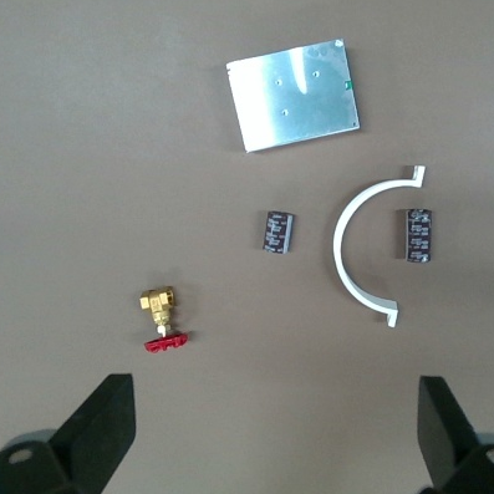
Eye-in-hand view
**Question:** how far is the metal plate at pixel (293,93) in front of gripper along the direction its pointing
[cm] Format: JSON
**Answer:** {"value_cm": 38.1}

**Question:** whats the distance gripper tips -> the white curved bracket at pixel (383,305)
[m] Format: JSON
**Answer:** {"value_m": 0.443}

